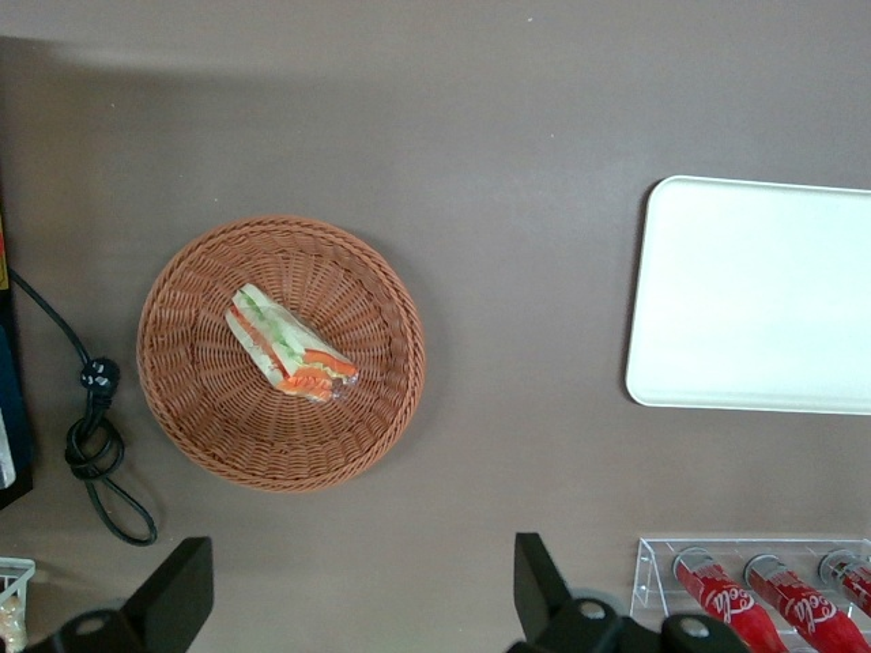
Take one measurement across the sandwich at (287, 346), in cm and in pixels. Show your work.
Physical size ≈ 6.3 cm
Edge pixels: (264, 375), (305, 325)
Size in the image = √((305 - 264)² + (375 - 325)²) = 65 px
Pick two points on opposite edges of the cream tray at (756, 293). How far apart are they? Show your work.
Physical size ≈ 26.6 cm
Edge pixels: (747, 408), (756, 183)
Size in the image = √((756 - 747)² + (408 - 183)²) = 225 px
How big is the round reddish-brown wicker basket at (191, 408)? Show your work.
Physical size ≈ 29.5 cm
Edge pixels: (138, 354), (425, 354)
Size in the image = 425 - 138 = 287 px
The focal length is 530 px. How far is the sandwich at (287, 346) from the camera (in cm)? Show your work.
Depth = focal length · physical size / size in the image = 530 · 6.3 / 65 = 51.4 cm
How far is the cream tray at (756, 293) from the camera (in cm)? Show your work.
Depth = focal length · physical size / size in the image = 530 · 26.6 / 225 = 62.7 cm
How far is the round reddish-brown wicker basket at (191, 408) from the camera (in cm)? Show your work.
Depth = focal length · physical size / size in the image = 530 · 29.5 / 287 = 54.5 cm
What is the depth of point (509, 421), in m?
0.623
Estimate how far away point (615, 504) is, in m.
0.645
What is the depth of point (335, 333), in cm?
58.5
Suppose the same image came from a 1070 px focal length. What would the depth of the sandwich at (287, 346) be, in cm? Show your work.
Depth = focal length · physical size / size in the image = 1070 · 6.3 / 65 = 103.7 cm
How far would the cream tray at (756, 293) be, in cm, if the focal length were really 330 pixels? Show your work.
Depth = focal length · physical size / size in the image = 330 · 26.6 / 225 = 39.0 cm
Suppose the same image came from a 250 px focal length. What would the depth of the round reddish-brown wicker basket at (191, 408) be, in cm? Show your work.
Depth = focal length · physical size / size in the image = 250 · 29.5 / 287 = 25.7 cm
